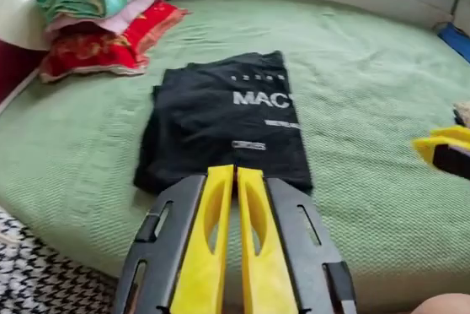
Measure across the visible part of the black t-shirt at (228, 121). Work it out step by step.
Real size ≈ 30.8 cm
Opposite edges: (148, 123), (297, 121)
Size in the image = √((297 - 148)² + (123 - 121)²) = 149 px
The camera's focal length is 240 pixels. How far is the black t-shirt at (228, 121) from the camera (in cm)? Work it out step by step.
Depth = focal length × real size / size in the image = 240 × 30.8 / 149 = 49.6 cm
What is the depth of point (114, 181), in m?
0.43
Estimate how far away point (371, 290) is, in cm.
36.0
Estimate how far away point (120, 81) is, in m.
0.63
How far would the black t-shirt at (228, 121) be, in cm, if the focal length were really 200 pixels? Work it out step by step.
Depth = focal length × real size / size in the image = 200 × 30.8 / 149 = 41.3 cm
